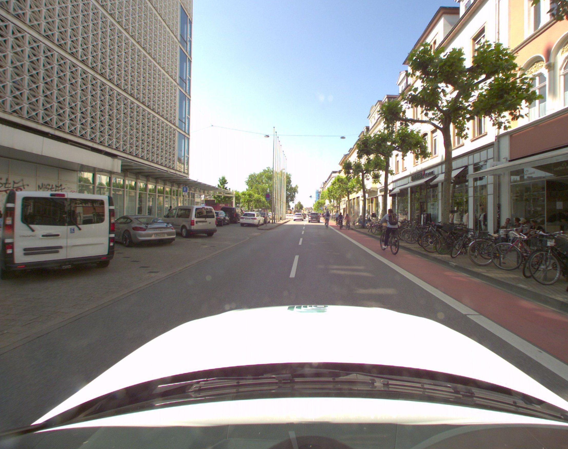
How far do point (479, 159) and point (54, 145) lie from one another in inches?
845

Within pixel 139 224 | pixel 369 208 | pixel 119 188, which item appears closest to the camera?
pixel 139 224

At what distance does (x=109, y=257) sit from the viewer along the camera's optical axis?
663cm

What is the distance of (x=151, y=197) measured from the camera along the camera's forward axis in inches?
912

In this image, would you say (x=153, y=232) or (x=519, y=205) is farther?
(x=519, y=205)

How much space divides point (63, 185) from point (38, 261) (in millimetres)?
11836

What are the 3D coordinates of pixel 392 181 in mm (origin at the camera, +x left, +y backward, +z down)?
(-13035, -28609, -5083)

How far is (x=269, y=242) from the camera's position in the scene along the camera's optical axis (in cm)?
1373

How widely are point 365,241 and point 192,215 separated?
9606 mm

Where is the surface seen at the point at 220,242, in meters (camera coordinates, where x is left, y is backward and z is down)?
(3.12, -12.92, 0.89)

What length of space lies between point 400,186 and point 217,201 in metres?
28.0

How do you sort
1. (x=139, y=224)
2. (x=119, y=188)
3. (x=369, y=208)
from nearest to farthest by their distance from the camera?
(x=139, y=224) < (x=119, y=188) < (x=369, y=208)

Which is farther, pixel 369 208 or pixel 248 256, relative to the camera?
pixel 369 208

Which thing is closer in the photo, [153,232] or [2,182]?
[153,232]

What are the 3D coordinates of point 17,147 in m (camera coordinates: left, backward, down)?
(9.99, -10.16, -2.91)

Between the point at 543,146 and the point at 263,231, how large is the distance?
17.9m

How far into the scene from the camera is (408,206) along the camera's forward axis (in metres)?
23.4

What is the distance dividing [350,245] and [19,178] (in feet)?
52.6

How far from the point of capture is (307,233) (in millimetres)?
18202

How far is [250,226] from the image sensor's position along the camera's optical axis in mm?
26997

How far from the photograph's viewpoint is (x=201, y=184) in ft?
93.1

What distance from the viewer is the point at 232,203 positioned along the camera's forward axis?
4870cm

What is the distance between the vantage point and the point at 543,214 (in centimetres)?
1189
